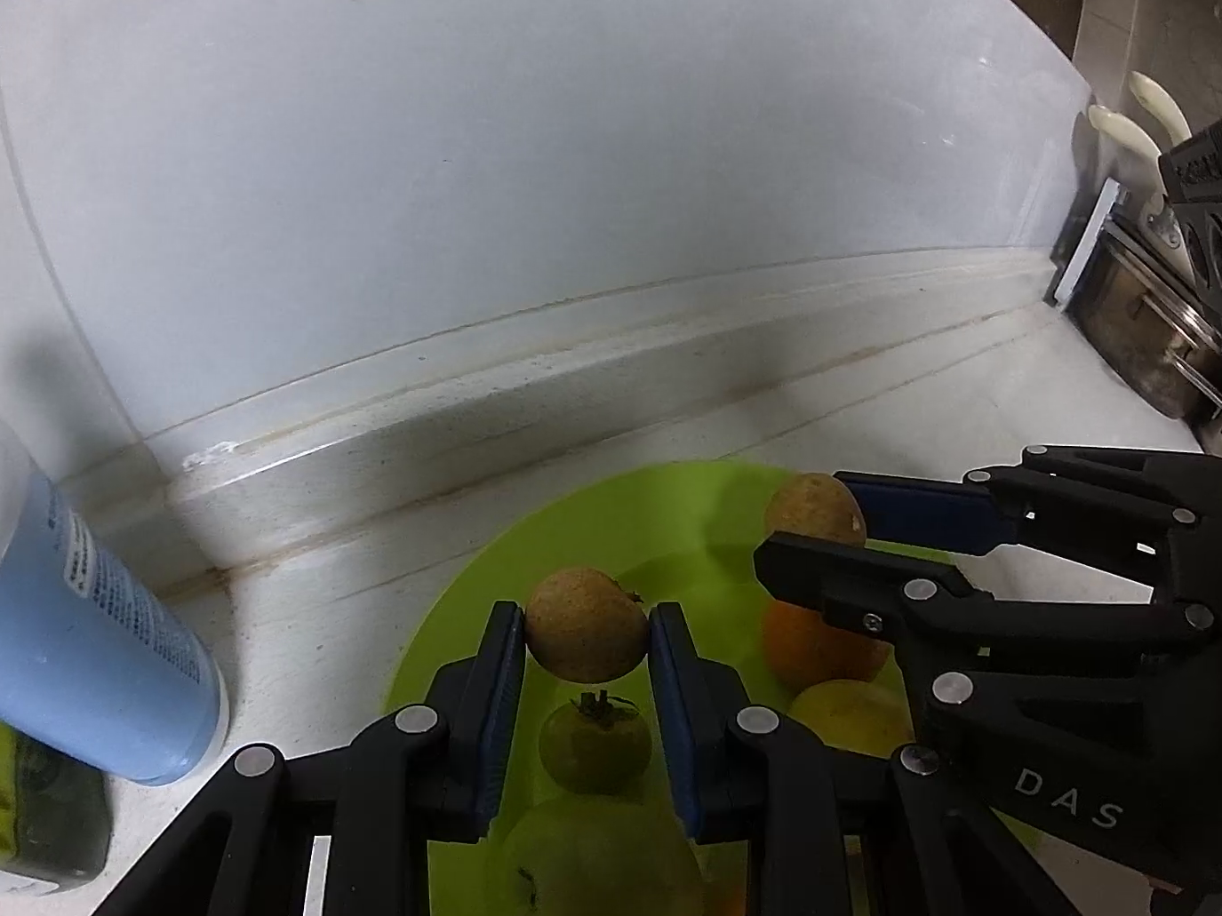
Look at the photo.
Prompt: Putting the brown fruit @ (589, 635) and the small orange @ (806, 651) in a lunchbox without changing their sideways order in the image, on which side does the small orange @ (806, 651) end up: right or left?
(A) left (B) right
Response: (B) right

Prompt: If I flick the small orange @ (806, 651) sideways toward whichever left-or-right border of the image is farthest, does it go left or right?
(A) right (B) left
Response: (B) left

